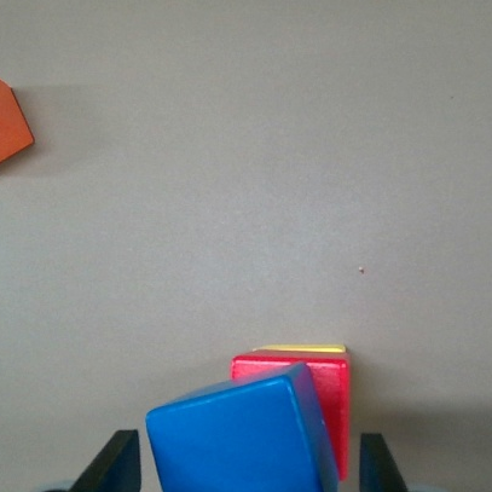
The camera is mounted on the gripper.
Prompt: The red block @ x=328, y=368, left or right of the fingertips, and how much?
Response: Right by 2.9 centimetres

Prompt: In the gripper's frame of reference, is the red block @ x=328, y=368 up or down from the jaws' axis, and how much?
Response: Up by 2.2 centimetres

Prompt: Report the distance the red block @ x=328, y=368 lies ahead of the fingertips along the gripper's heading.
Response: 2.7 centimetres

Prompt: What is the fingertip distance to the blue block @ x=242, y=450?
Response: 2.7 centimetres

